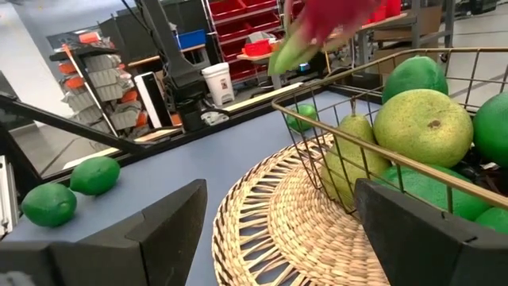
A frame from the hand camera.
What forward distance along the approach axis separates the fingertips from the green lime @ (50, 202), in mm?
235 mm
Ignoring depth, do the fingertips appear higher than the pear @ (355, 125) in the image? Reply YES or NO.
NO
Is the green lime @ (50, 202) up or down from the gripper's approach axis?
down
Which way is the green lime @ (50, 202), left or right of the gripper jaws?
left
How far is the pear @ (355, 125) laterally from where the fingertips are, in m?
0.087 m to the right
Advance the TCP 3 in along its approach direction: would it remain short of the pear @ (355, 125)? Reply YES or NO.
YES
